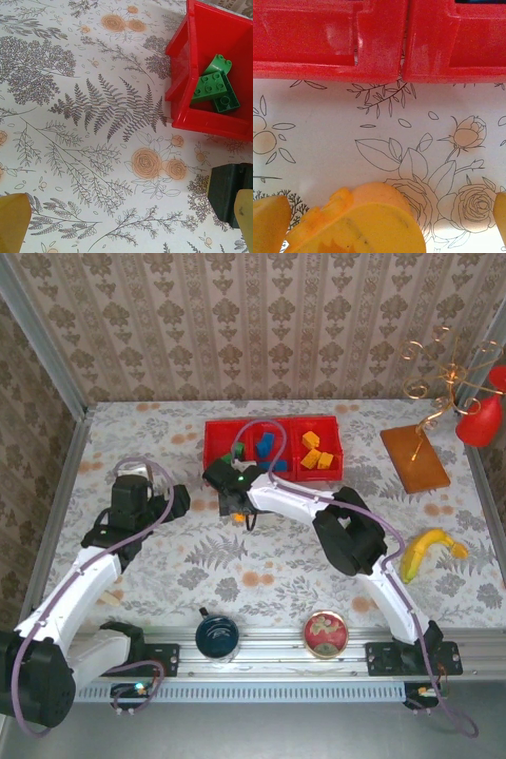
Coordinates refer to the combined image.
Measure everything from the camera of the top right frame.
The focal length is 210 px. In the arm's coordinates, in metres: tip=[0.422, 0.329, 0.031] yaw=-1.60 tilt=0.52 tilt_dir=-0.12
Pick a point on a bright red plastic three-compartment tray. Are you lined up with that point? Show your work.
Bright red plastic three-compartment tray: pixel (378, 47)
Going straight down, the gripper lands at: (392, 204)
Error right in the picture: about -0.006 m
Error up in the picture: about 0.060 m
Picture right, in the arm's axes = (cos(yaw), sin(yaw)) = (cos(-1.60), sin(-1.60)) = (-0.029, -1.000)
Picture up, in the arm's axes = (-sin(yaw), cos(yaw)) = (1.000, -0.029)
Move = error right * picture right + error up * picture up = -0.006 * (-0.029, -1.000) + 0.060 * (1.000, -0.029) = (0.060, 0.004) m
Target = tip + move = (0.422, 0.329) + (0.060, 0.004) = (0.482, 0.333) m
Distance to move = sqrt(0.060^2 + 0.004^2) = 0.060 m
Lined up (within 0.02 m)? 0.060 >= 0.02, so no
